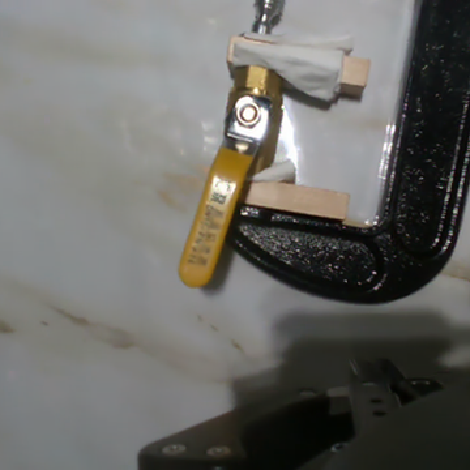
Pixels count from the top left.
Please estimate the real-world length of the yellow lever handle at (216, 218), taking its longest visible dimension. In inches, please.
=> Approximately 2.7 inches
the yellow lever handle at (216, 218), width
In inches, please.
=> Approximately 0.6 inches
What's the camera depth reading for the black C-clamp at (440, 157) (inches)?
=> Approximately 12.8 inches
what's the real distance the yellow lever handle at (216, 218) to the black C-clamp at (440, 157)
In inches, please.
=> Approximately 5.3 inches
